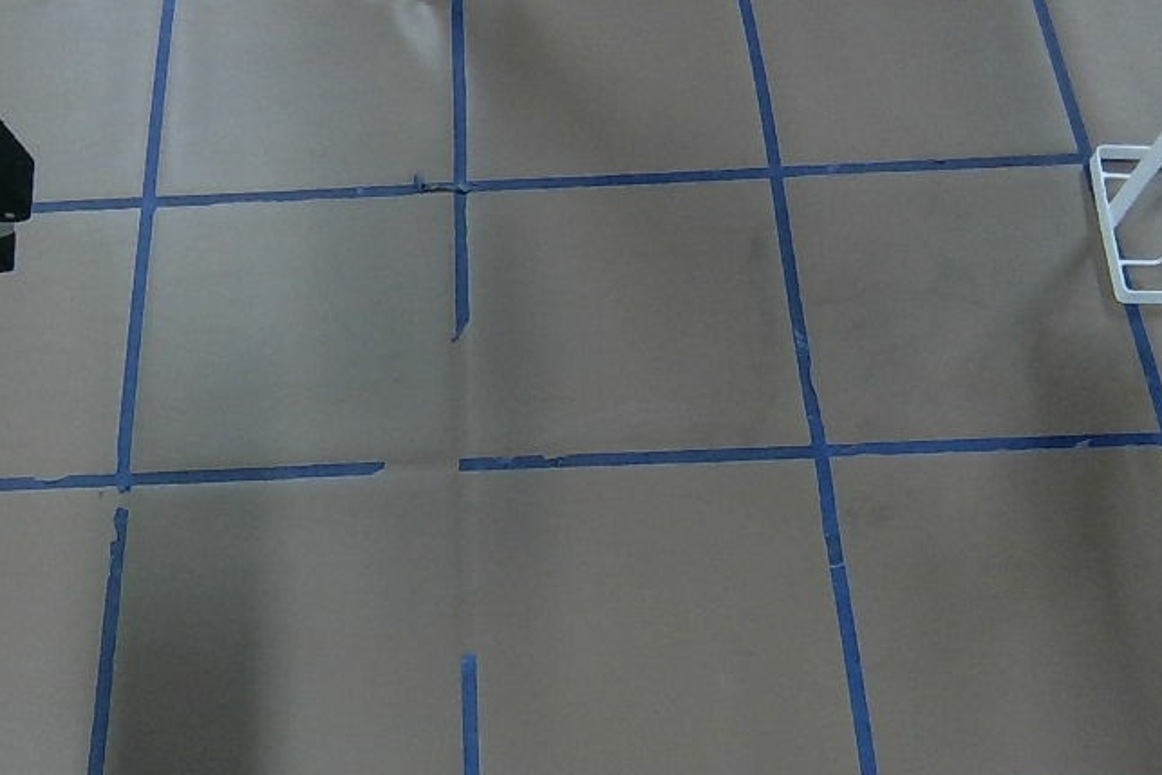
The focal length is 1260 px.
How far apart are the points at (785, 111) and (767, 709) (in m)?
0.481
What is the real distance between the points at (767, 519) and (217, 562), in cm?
37.6
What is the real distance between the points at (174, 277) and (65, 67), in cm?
23.6
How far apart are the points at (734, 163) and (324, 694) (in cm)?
51.7
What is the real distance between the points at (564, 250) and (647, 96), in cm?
16.0
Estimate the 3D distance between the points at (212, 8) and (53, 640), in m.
0.566
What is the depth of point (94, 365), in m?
0.938
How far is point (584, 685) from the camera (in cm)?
81.3
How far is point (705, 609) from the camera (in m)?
0.832
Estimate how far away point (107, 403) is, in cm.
91.9
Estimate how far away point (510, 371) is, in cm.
91.0
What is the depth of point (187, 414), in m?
0.911
